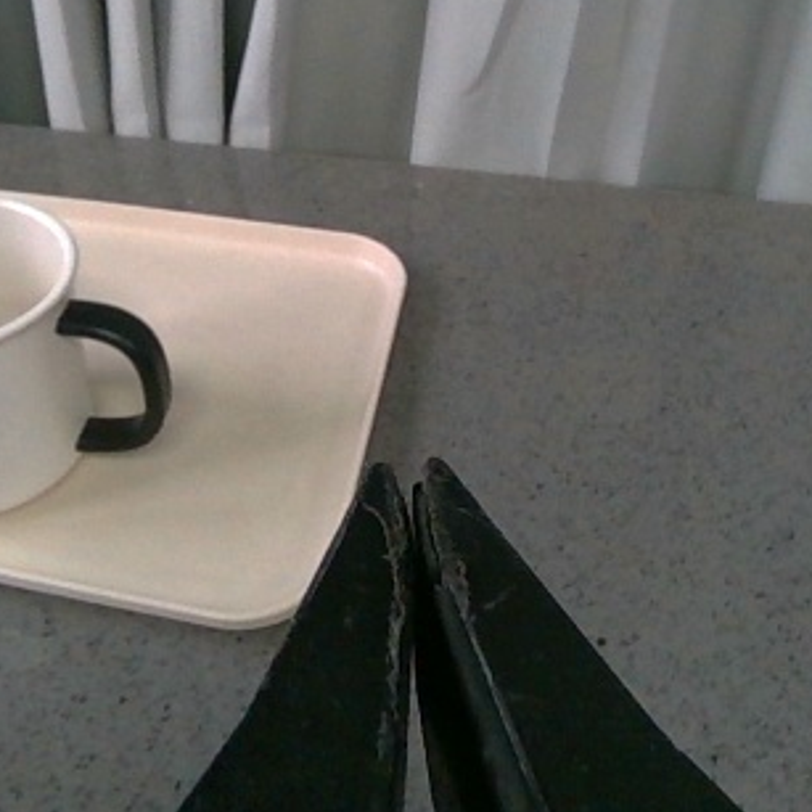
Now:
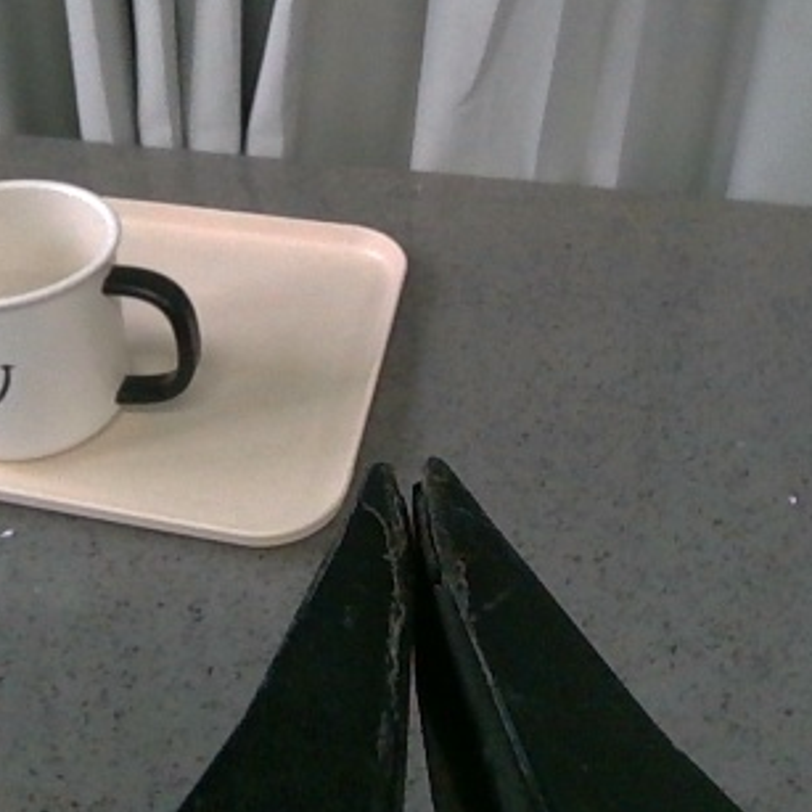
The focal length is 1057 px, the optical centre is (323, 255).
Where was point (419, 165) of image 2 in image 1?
[420, 159]
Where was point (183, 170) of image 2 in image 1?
[161, 163]
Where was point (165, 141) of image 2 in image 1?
[141, 130]
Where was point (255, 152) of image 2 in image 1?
[239, 142]
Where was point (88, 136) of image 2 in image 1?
[57, 124]
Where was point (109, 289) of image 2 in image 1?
[65, 329]
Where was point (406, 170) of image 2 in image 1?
[405, 165]
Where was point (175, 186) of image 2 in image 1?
[152, 182]
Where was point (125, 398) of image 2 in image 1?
[86, 445]
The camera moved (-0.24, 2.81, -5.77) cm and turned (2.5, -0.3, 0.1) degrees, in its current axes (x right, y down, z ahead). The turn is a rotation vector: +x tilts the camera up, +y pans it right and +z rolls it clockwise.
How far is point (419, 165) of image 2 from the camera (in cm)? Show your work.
In image 1: (420, 159)
Lens distortion: small
With the camera's turn undone = (420, 159) rotated by (-2.5, 0.3, -0.1) degrees = (425, 205)
Disparity in y = 205 − 165 = 40 px
Pixels from centre = 205 − 255 = -50 px
Depth = (focal length × move down − pixels from centre × move ahead) / disparity = (1057 × 2.81 − (-50) × (-5.77)) / 40 = (2970.17 − 288.5) / 40 = 2681.67 / 40 = 67.0 cm
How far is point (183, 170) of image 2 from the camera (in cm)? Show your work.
In image 1: (161, 163)
Lens distortion: small
With the camera's turn undone = (161, 163) rotated by (-2.5, 0.3, -0.1) degrees = (167, 210)
Disparity in y = 210 − 170 = 40 px
Pixels from centre = 210 − 255 = -45 px
Depth = (focal length × move down − pixels from centre × move ahead) / disparity = (1057 × 2.81 − (-45) × (-5.77)) / 40 = (2970.17 − 259.65) / 40 = 2710.52 / 40 = 67.8 cm
